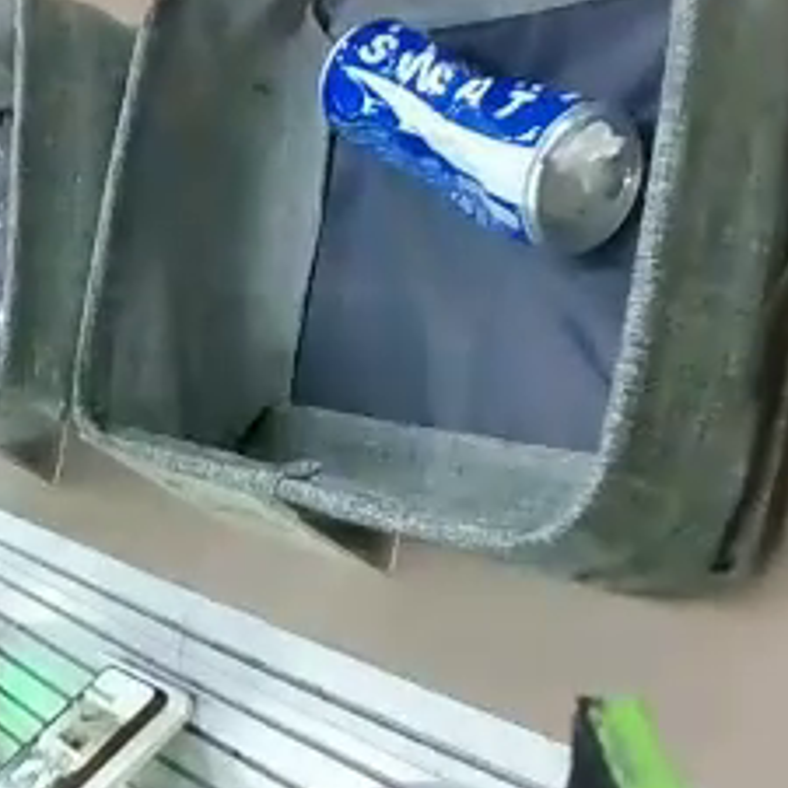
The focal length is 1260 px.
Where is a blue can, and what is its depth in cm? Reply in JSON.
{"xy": [534, 159], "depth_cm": 37.6}
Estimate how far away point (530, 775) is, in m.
0.567
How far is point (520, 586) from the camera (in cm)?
42.5
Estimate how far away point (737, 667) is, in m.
0.348
